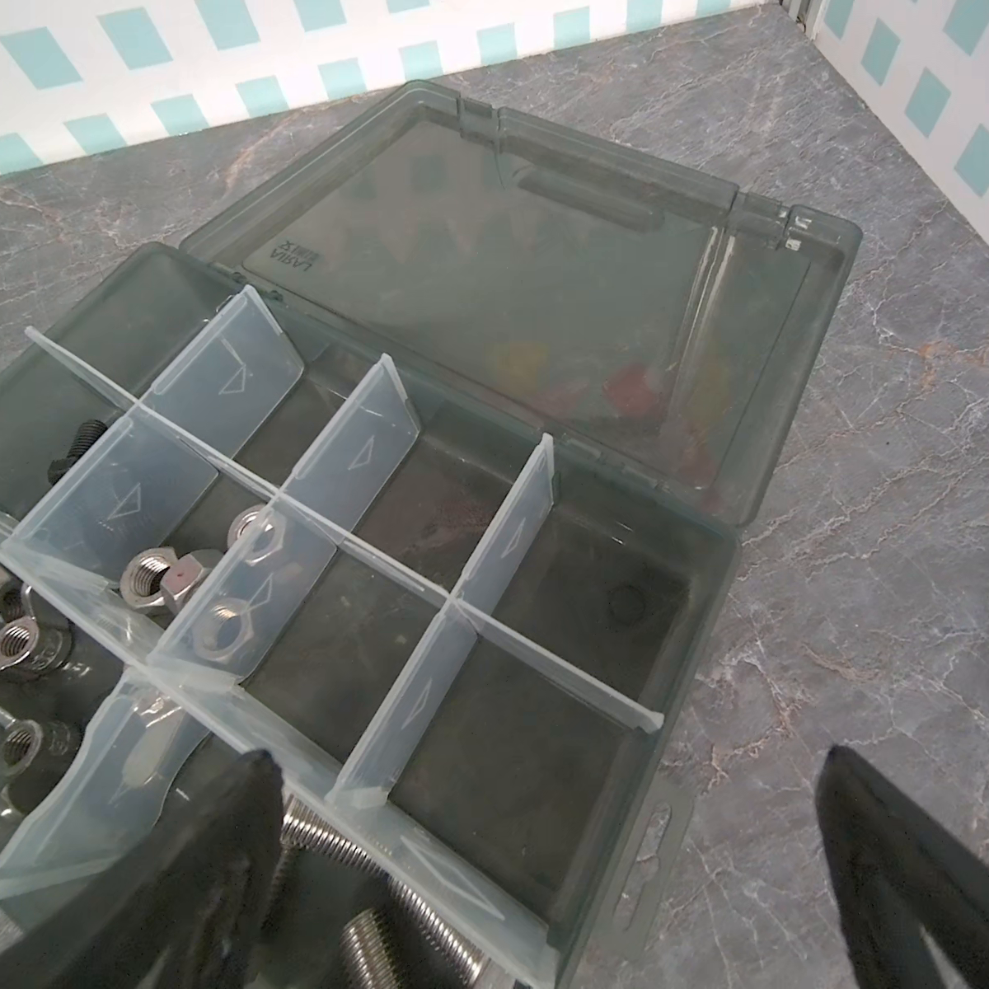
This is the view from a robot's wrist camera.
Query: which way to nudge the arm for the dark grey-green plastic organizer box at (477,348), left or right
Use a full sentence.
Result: The dark grey-green plastic organizer box at (477,348) is positioned to the gripper's left.
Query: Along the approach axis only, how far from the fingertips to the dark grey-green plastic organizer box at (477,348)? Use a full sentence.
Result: Only counting the approach direction, the dark grey-green plastic organizer box at (477,348) is forward of the fingertip plane by 22.4 centimeters.
